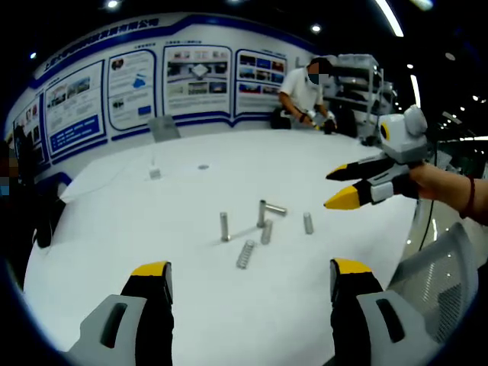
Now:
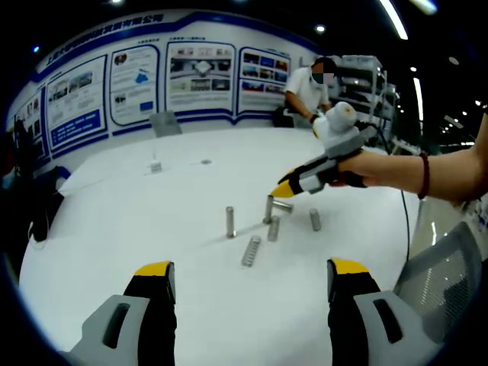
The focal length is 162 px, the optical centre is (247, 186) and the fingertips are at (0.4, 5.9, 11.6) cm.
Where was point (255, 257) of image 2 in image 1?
[249, 260]
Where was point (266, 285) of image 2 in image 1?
[260, 286]
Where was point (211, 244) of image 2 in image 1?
[208, 247]
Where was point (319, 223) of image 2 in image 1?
[312, 227]
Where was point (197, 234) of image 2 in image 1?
[194, 238]
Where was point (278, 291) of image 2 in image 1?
[271, 292]
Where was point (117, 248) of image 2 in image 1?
[118, 251]
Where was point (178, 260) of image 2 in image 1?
[175, 262]
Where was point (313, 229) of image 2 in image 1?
[306, 232]
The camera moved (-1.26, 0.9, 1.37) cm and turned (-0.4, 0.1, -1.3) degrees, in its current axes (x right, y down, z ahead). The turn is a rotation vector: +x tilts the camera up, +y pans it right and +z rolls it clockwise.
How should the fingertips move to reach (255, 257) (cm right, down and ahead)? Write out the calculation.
Same point in image 1: (249, 260)
Lens distortion: small
With the camera's turn undone = (249, 260) rotated by (0.4, -0.1, 1.3) degrees = (247, 259)
Disparity in x = 247 − 255 = -8 px, too small to triangulate
Estimated depth ≈ 22.9 cm
Right of the camera ≈ 1.1 cm
Down from the camera ≈ 10.7 cm
Offset = (right, down, depth) − fingertips = (1.1, 10.7, 22.9) − (0.4, 5.9, 11.6) = (0.7, 4.8, 11.3) cm
Would the fingertips close on that exact spot? no
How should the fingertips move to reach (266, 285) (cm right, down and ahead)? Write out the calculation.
Same point in image 1: (260, 286)
Lens distortion: too large to triangulate
Estimated depth ≈ 18.7 cm
Right of the camera ≈ 2.5 cm
Down from the camera ≈ 13.2 cm
Offset = (right, down, depth) − fingertips = (2.5, 13.2, 18.7) − (0.4, 5.9, 11.6) = (2.1, 7.3, 7.1) cm
Would the fingertips close on that exact spot? no
